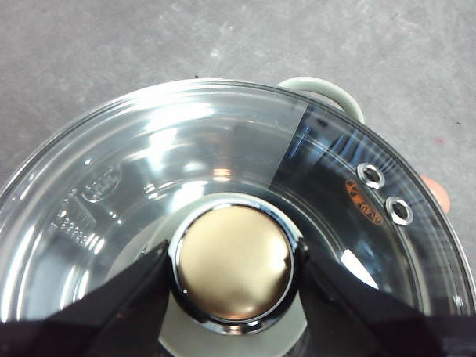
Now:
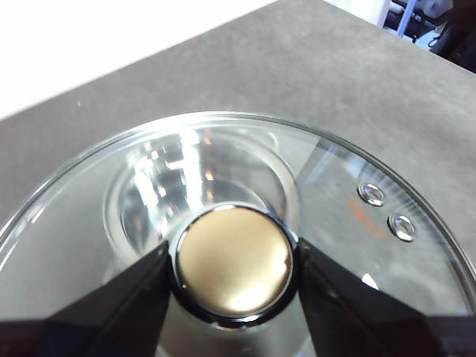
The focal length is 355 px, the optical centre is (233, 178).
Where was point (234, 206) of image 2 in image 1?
moved
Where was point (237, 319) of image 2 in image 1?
moved
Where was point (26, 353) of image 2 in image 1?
on the gripper
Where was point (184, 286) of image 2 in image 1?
moved
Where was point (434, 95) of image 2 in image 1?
out of view
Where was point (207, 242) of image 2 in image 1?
moved
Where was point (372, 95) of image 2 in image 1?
[449, 4]
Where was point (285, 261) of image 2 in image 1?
moved
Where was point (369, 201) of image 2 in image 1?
moved
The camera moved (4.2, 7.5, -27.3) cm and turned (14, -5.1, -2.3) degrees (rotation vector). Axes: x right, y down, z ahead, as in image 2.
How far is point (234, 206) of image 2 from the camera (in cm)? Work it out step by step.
Same point in image 1: it moved, so can't triangulate
Estimated depth ≈ 12.3 cm
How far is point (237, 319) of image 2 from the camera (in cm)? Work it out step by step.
Same point in image 1: it moved, so can't triangulate
Estimated depth ≈ 10.0 cm
